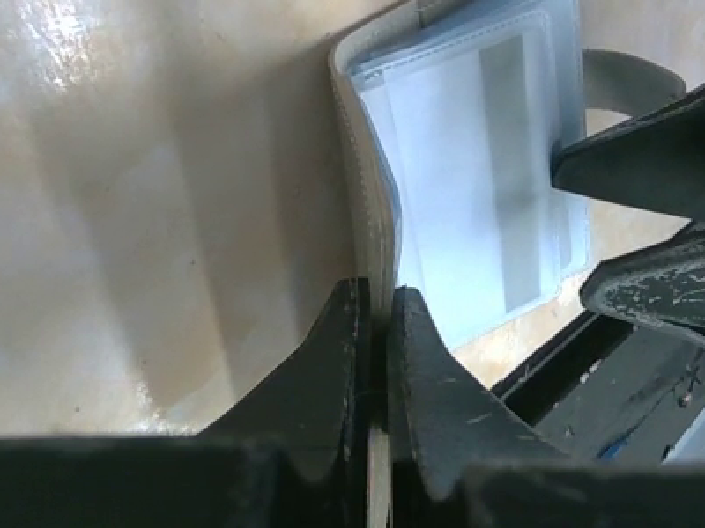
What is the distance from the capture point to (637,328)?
0.357m

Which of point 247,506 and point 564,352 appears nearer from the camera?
point 247,506

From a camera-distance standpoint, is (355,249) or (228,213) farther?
(355,249)

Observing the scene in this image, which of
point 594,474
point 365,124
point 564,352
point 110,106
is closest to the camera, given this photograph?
point 594,474

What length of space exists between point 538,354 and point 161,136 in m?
0.194

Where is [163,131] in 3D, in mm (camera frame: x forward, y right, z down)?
(149, -37, -26)

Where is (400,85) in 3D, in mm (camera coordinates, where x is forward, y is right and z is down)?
(175, 11, -42)

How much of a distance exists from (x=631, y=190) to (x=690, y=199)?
0.062 feet

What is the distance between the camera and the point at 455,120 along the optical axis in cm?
18.7

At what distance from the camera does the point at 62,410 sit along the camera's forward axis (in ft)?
0.509

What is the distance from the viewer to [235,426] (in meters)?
0.082

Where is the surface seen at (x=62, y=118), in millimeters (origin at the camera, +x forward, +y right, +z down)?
(135, -51, -26)

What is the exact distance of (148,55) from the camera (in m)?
0.142

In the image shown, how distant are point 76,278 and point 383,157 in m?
0.066

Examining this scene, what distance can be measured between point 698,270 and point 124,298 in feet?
0.410

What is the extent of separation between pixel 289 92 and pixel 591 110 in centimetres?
13.6

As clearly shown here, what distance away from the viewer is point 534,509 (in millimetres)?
32

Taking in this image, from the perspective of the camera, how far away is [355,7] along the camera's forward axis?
0.173m

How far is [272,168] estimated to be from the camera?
0.172m

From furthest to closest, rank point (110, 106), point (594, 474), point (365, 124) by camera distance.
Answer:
point (365, 124)
point (110, 106)
point (594, 474)

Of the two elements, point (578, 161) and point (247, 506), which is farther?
point (578, 161)

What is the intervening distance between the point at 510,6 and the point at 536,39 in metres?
0.011

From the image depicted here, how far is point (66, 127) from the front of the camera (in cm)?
13.6
